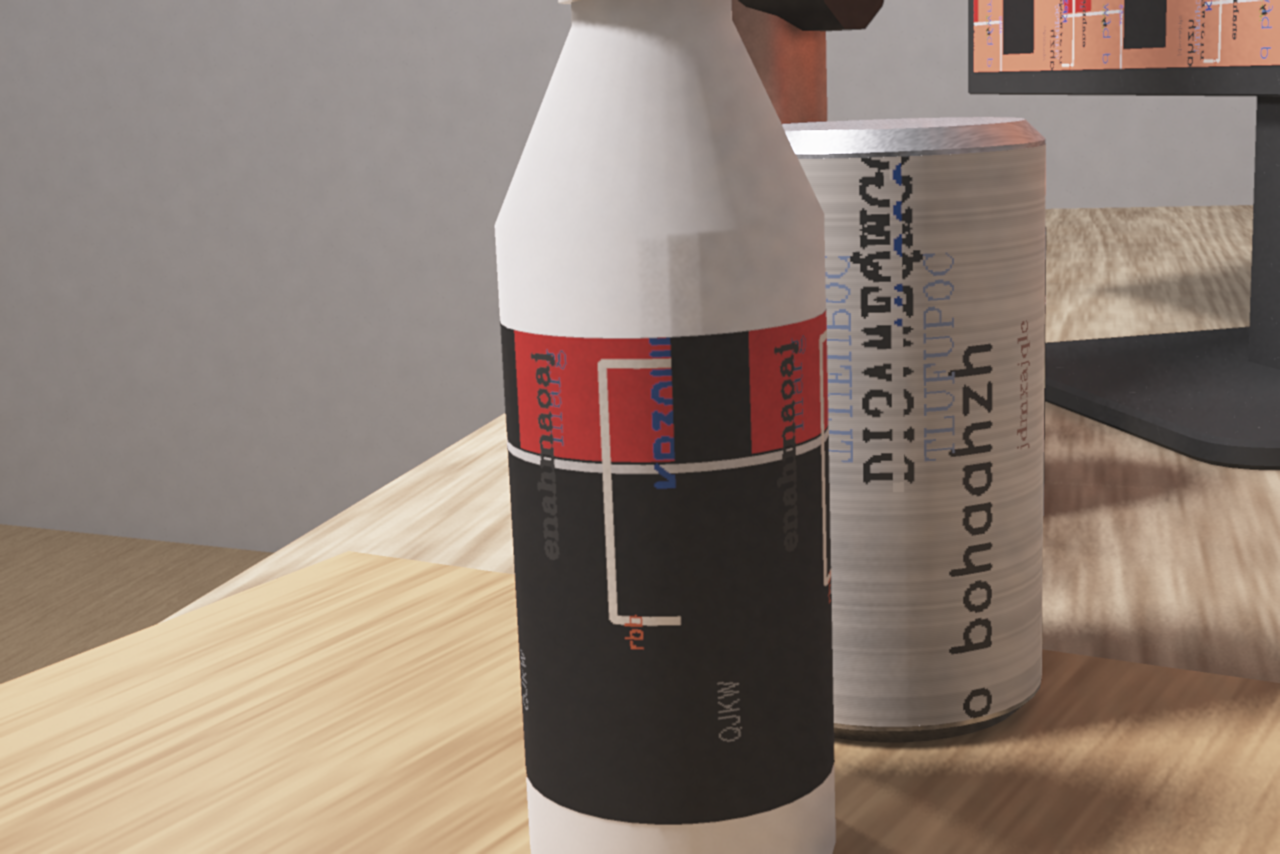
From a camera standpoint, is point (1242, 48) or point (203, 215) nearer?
point (1242, 48)

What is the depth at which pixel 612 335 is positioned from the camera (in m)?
0.262

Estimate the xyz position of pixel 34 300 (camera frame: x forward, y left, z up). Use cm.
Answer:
(390.1, 137.7, 28.8)

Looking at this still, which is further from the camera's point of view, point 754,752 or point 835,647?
point 835,647

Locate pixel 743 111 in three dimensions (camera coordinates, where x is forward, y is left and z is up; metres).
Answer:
(0.267, -0.016, 0.049)

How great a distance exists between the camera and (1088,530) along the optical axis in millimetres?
498

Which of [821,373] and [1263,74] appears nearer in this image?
[821,373]

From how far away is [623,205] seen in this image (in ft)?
0.852

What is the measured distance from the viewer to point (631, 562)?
0.883ft

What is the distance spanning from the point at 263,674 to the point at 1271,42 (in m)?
0.458

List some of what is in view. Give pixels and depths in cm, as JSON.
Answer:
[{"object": "can", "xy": [933, 418], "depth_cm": 32.8}]

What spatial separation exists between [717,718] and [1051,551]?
0.229 m

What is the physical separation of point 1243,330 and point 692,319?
0.582 meters

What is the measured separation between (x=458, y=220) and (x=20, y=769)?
3065 millimetres

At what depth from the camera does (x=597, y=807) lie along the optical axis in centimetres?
28.1

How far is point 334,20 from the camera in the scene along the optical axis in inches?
133.96

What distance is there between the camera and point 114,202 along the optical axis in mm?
3741

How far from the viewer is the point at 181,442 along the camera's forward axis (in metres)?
3.795
